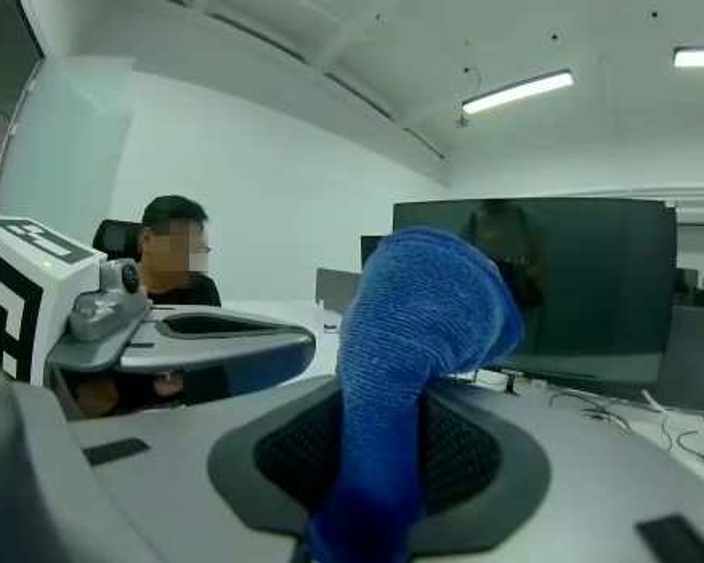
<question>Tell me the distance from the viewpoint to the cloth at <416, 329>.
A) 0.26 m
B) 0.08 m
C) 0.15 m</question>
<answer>B</answer>
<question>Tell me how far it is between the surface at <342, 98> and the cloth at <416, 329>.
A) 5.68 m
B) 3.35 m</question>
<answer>B</answer>
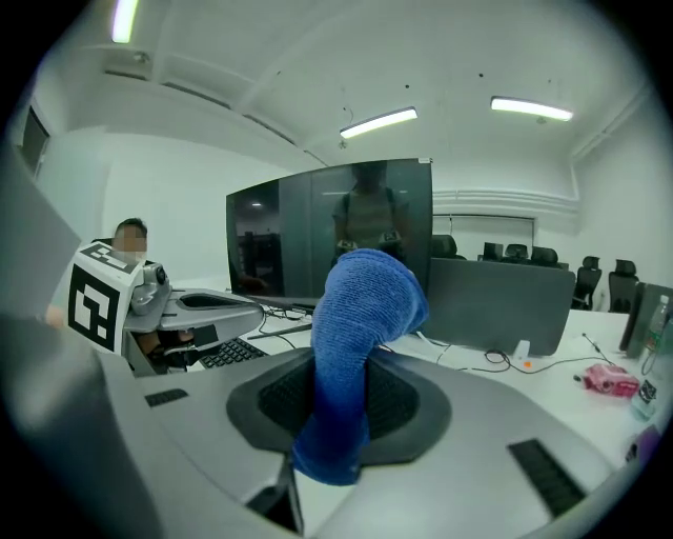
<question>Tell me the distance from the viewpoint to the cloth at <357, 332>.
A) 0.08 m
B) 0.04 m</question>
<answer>A</answer>
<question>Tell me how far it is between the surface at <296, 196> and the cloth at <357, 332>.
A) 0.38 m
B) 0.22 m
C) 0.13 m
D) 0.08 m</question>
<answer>A</answer>
